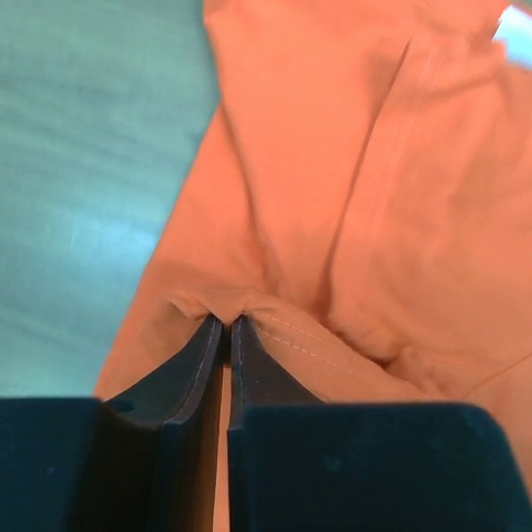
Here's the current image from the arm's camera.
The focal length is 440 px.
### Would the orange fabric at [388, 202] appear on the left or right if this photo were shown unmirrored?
Right

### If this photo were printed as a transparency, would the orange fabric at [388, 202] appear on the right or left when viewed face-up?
Right

